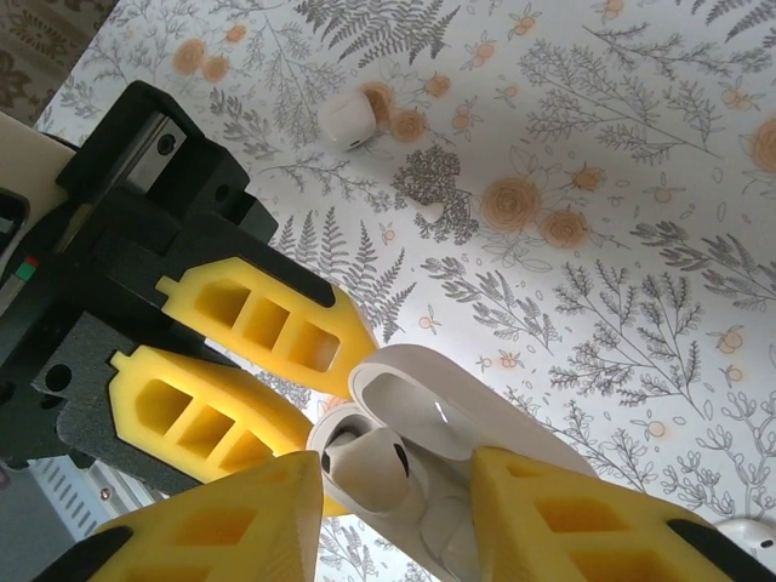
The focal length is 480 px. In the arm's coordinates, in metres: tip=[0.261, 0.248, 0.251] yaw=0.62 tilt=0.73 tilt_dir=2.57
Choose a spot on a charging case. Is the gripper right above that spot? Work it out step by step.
Charging case: pixel (408, 388)
Going straight down, the gripper lands at: (400, 469)
Gap right in the picture ≈ 0.002 m
Gap up in the picture ≈ 0.015 m
Picture right, in the arm's axes = (cos(yaw), sin(yaw)) = (cos(0.62), sin(0.62)) = (0.814, 0.581)
Picture up, in the arm's axes = (-sin(yaw), cos(yaw)) = (-0.581, 0.814)
Move = gap right × picture right + gap up × picture up = 0.002 × (0.814, 0.581) + 0.015 × (-0.581, 0.814) = (-0.007, 0.013) m
Goal = tip + move = (0.261, 0.248) + (-0.007, 0.013) = (0.254, 0.261) m
Distance to move = √((-0.007)² + 0.013²) = 0.015 m
Lined up (within 0.02 m)? 0.015 < 0.02, so yes
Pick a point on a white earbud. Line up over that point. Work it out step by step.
White earbud: pixel (755, 534)
Going straight down, the gripper lands at: (400, 469)
Gap right in the picture ≈ 0.133 m
Gap up in the picture ≈ -0.060 m
Picture right, in the arm's axes = (cos(yaw), sin(yaw)) = (cos(0.62), sin(0.62)) = (0.814, 0.581)
Picture up, in the arm's axes = (-sin(yaw), cos(yaw)) = (-0.581, 0.814)
Move = gap right × picture right + gap up × picture up = 0.133 × (0.814, 0.581) + (-0.060) × (-0.581, 0.814) = (0.143, 0.028) m
Goal = tip + move = (0.261, 0.248) + (0.143, 0.028) = (0.404, 0.276) m
Distance to move = √(0.143² + 0.028²) = 0.146 m
Lined up already (within 0.02 m)? 0.146 ≥ 0.02, so no
